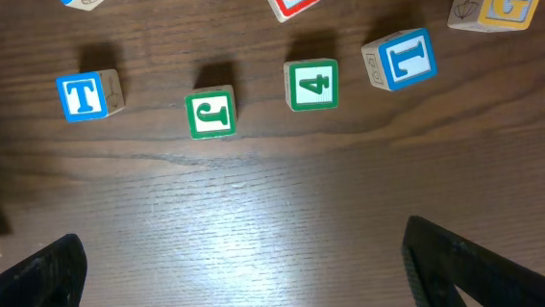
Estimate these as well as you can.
To aim the arm at the cube seen at x=398, y=56, jog it 9.9 cm to the right and 3.8 cm up.
Measured at the fingertips, my distance to the block seen at x=88, y=90 is 15.8 cm.
To be level with the cube seen at x=398, y=56, the gripper must still advance 12.2 cm.
